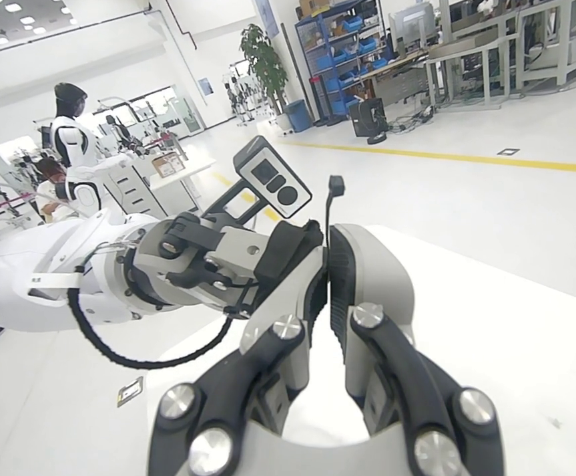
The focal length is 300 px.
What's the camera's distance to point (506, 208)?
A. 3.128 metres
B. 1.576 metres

B

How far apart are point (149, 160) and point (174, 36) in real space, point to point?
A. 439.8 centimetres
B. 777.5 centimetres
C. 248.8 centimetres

A

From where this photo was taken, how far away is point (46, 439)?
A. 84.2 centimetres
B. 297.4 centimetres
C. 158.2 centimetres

C

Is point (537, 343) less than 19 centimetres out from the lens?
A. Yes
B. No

B

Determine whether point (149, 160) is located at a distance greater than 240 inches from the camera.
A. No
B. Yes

A

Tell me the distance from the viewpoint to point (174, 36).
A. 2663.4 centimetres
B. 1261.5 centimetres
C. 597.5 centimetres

C

